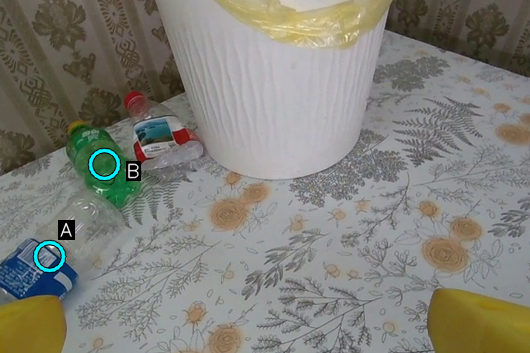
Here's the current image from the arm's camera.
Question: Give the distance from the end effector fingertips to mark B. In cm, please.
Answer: 35.5cm

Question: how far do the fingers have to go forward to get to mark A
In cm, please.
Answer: 19.0cm

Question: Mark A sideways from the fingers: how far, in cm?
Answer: left 17.1cm

